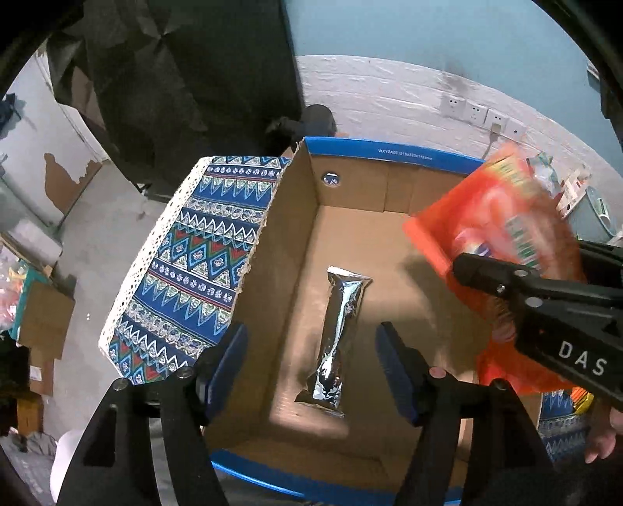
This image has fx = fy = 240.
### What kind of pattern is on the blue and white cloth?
Geometric bands of zigzags, triangles and diamonds

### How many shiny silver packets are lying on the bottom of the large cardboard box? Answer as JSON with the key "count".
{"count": 1}

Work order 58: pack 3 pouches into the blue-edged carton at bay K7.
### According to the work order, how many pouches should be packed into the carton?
3 pouches

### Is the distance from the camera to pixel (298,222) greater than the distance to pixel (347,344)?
Yes.

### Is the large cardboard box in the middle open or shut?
The large cardboard box is open.

